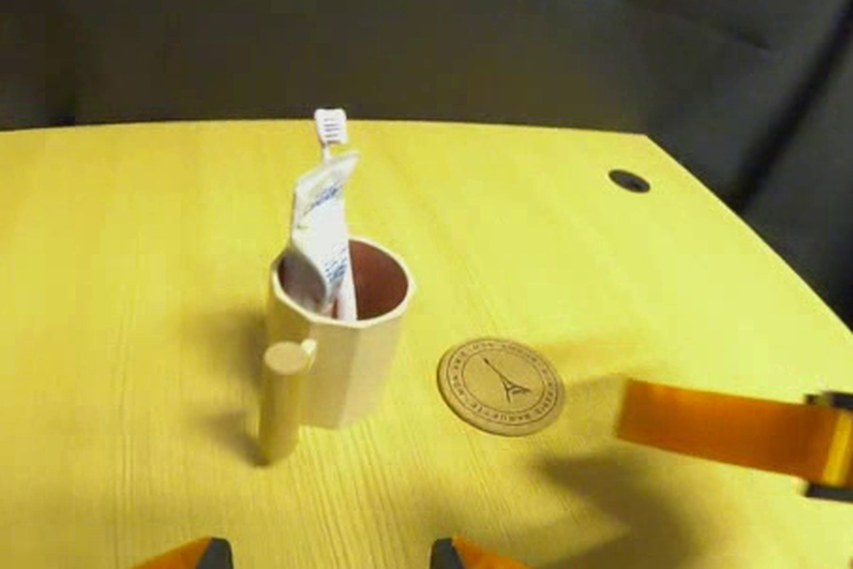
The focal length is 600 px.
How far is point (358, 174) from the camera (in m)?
0.569
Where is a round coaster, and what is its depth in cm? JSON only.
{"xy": [501, 385], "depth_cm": 39.1}
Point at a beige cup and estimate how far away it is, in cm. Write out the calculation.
Pixel: (351, 341)
Endpoints: (268, 332), (400, 332)
Apparent span = 400 - 268 = 132 px
Real span ≈ 6.9 cm
Depth = focal length · real span / apparent span = 600 · 6.9 / 132 = 31.4 cm
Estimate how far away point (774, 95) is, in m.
0.683
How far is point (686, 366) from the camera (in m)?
0.428
